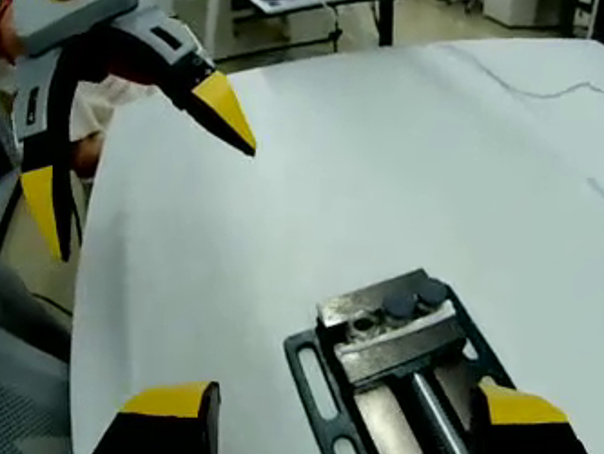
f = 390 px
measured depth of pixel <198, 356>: 27.3 centimetres.
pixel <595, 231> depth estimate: 31.2 centimetres.
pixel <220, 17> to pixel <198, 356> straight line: 277.7 centimetres.
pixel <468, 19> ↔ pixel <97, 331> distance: 373.8 centimetres.
